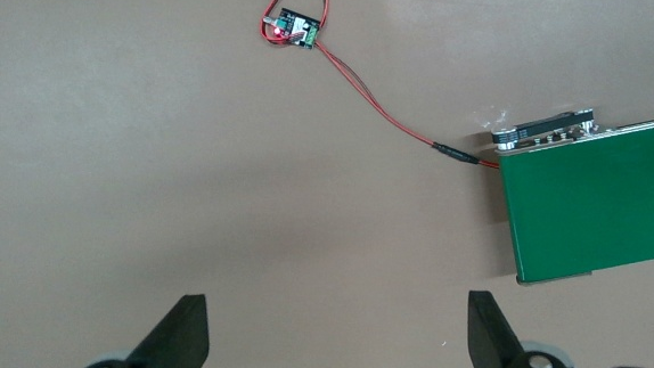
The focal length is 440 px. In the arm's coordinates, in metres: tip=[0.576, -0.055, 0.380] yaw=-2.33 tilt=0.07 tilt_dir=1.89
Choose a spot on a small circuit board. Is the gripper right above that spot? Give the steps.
Small circuit board: pixel (297, 27)
Going straight down, the gripper lands at: (370, 139)
Gap right in the image ~ -0.081 m
Gap up in the image ~ 0.137 m
Image right, in the arm's axes = (cos(yaw), sin(yaw)) = (cos(-2.33), sin(-2.33)) = (-0.688, -0.725)
Image up, in the arm's axes = (-sin(yaw), cos(yaw)) = (0.725, -0.688)
Move = gap right * image right + gap up * image up = -0.081 * (-0.688, -0.725) + 0.137 * (0.725, -0.688) = (0.155, -0.036) m
Target = tip + move = (0.576, -0.055) + (0.155, -0.036) = (0.731, -0.091) m
Length of the move = sqrt(0.155**2 + (-0.036)**2) = 0.159 m
Lined up (within 0.02 m)? 0.159 >= 0.02, so no
